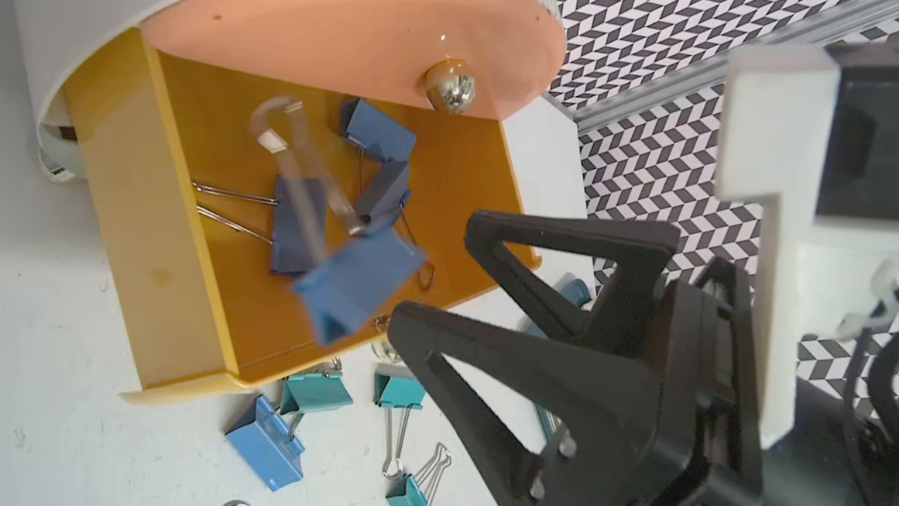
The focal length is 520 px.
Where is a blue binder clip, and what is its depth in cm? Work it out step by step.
Position in the image: (259, 436)
Opposite edges: (241, 415), (301, 479)
Size in pixels = √((301 - 241)² + (479 - 415)²) = 88 px
Physical size ≈ 5.8 cm
Depth = focal length · physical size / size in pixels = 520 · 5.8 / 88 = 34.3 cm
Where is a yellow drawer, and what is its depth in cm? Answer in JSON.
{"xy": [161, 113], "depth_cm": 16.6}
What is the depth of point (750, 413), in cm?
13.1
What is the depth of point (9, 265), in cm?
26.3
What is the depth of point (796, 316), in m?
0.126
